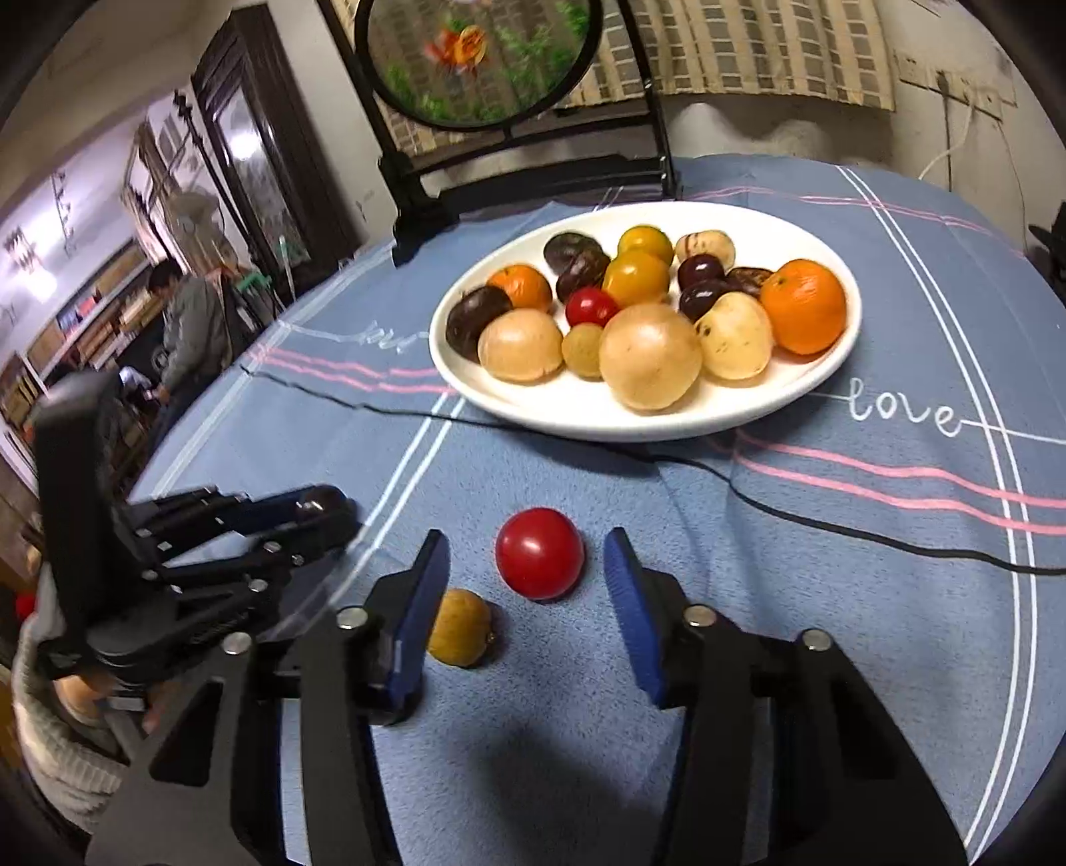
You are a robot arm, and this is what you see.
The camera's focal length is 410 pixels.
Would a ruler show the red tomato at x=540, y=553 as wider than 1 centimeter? Yes
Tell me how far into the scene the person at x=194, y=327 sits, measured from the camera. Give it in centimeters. About 132.1 centimeters from the camera.
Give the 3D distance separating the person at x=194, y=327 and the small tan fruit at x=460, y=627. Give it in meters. Roughly 1.963 meters in a straight line.
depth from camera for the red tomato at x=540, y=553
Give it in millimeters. Close to 131 millimeters.
